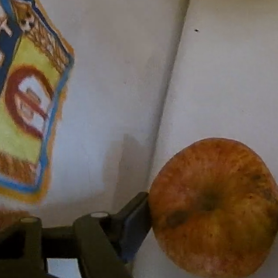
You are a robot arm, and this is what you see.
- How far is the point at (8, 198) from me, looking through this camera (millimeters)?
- Measured from the camera, the point at (8, 198) is 124 millimeters away.
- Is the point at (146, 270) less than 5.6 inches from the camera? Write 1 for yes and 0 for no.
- 0
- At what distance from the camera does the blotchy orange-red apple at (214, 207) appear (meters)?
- Along the camera's viewing axis, the blotchy orange-red apple at (214, 207) is 0.124 meters out.
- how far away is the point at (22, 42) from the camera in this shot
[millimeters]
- The range from the camera to the point at (22, 42) is 134 millimeters.
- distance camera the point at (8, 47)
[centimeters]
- Measured from the camera, the point at (8, 47) is 12.8 centimeters away.
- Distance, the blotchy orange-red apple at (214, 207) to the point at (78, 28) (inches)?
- The estimated distance from the point at (78, 28) to the blotchy orange-red apple at (214, 207) is 4.5 inches.
